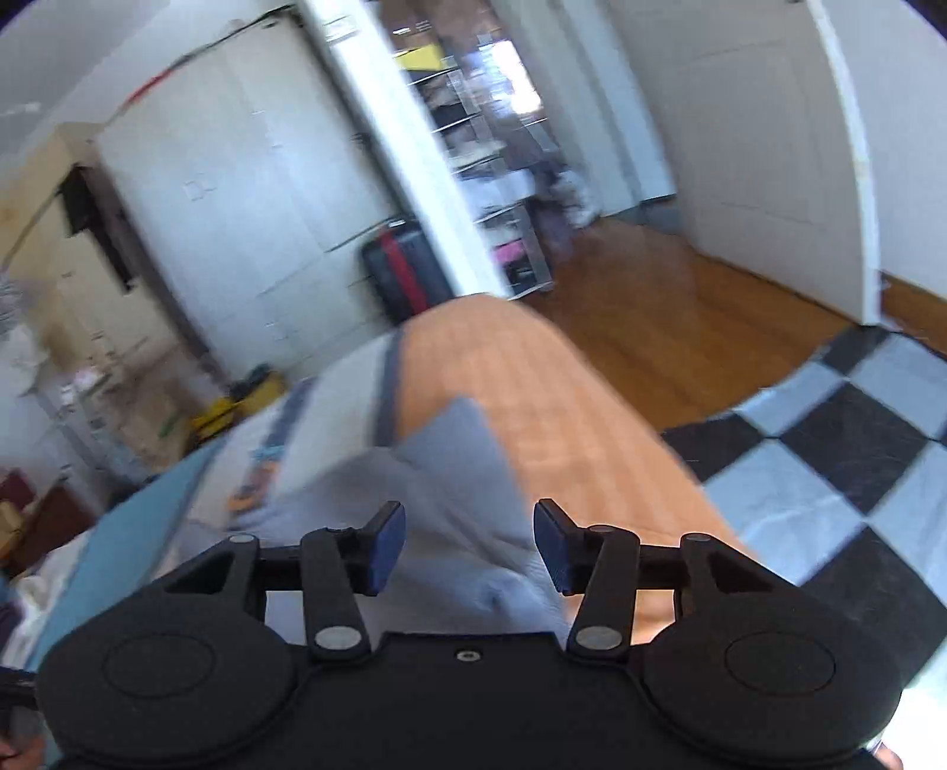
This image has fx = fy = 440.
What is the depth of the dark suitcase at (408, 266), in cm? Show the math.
Physical size ≈ 18.6 cm
Edge pixels: (372, 285), (434, 254)
Size in pixels = √((434 − 372)² + (285 − 254)²) = 69 px
Distance from the camera = focal length × physical size ÷ size in pixels = 440 × 18.6 ÷ 69 = 118.6 cm
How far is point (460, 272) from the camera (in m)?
1.34
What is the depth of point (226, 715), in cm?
3.8
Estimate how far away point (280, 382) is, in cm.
170.0
